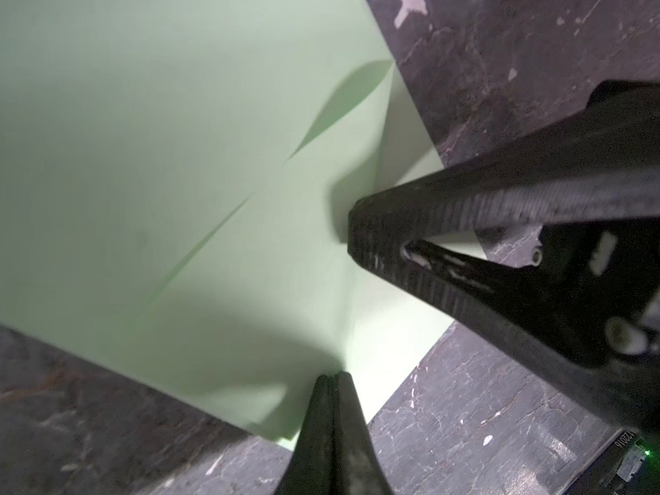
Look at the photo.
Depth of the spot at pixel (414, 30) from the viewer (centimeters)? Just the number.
7.2
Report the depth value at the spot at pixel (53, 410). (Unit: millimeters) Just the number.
66
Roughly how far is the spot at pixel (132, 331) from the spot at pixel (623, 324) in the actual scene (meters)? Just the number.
0.110
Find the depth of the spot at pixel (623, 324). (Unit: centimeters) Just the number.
6.0
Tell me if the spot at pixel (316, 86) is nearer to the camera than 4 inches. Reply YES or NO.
YES.
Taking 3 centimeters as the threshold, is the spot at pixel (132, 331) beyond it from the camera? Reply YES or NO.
YES.
